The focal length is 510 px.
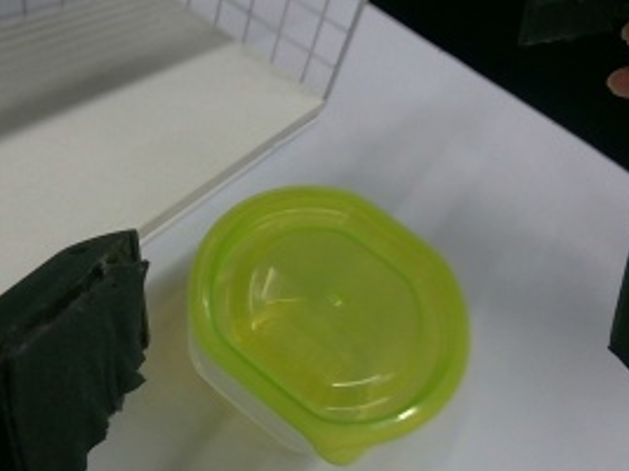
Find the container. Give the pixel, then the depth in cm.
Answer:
[328, 314], 18.4 cm

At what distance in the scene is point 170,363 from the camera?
21.3 cm

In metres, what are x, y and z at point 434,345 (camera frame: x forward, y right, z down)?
(0.188, 0.045, 0.041)

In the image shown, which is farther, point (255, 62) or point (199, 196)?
point (255, 62)

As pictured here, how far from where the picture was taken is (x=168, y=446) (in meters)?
0.193

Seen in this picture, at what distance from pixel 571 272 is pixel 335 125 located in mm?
188

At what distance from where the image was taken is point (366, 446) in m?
0.151

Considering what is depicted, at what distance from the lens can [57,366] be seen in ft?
0.219

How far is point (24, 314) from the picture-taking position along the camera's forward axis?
0.212ft

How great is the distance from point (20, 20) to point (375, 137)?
0.228 m

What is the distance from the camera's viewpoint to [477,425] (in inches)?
9.46

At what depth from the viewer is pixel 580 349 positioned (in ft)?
0.965

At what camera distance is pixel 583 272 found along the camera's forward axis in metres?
0.342

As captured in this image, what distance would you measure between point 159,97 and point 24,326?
0.820 feet

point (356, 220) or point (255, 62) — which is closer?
point (356, 220)

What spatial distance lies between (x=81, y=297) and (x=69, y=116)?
8.64 inches

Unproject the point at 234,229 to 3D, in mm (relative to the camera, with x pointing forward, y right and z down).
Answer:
(186, -29, -2)

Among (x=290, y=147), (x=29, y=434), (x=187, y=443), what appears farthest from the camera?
(x=290, y=147)
